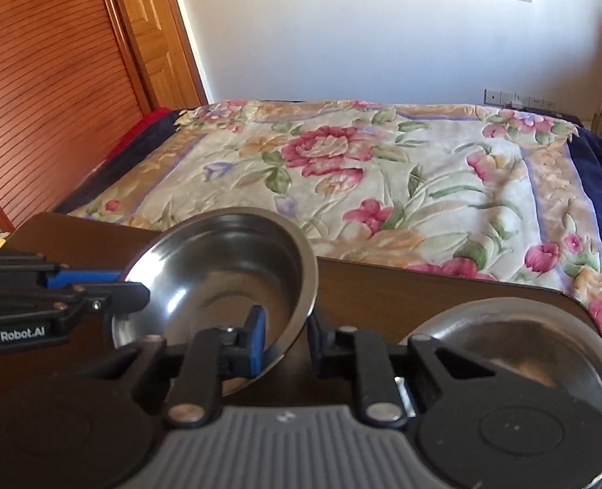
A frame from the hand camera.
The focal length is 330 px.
What's the camera's distance to the surface at [310, 32] in cm? Number only.

160.4

how far apart the surface at [310, 32] and the surface at [181, 284]
In cm, please. Number only.

185.6

Given the surface at [238, 198] and the surface at [395, 118], return the one farther from the camera.

surface at [395, 118]

Please determine how far apart the surface at [402, 34] and the surface at [395, 118] are. In cm, please. Number only.

85.9

What depth does the camera see the surface at [163, 155] at in cm? Number only.

98.4

the depth at the surface at [181, 284] in cm? Number only.

19.2

In this picture, how far from the camera is the surface at [402, 34] in cm? Number only.

143.5

